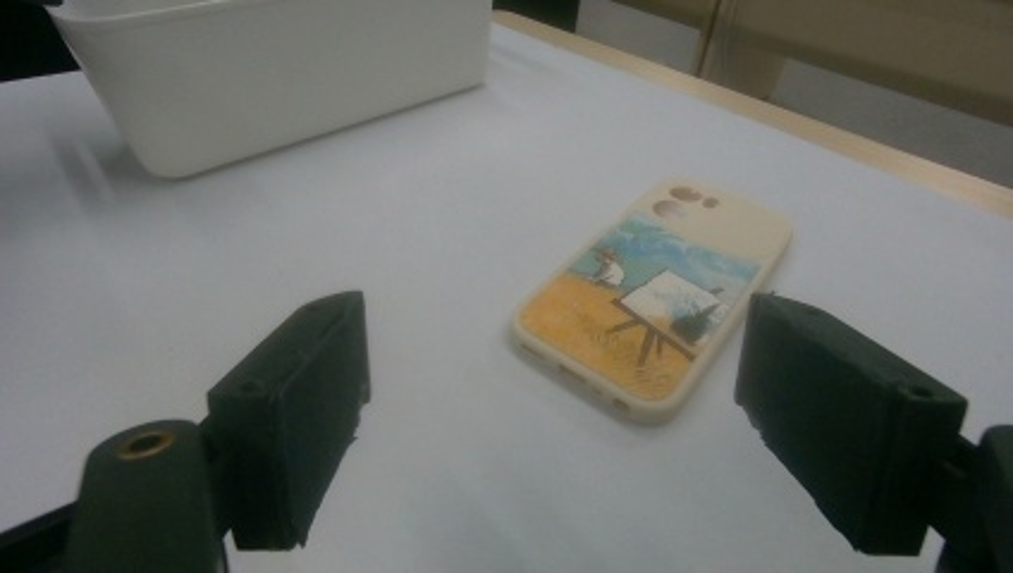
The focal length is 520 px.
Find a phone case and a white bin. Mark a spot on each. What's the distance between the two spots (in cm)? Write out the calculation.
Phone case: at (631, 316), depth ≈ 22.7 cm
White bin: at (225, 77), depth ≈ 30.0 cm
Difference in the image plane ≈ 25.6 cm
Depth difference = 30.0 − 22.7 = 7.3 cm
Total distance = √(difference in the image plane² + depth difference²) = √(25.6² + 7.3²) = 26.6 cm
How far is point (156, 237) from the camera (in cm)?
27.8
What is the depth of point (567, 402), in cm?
21.2
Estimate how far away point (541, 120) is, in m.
0.396
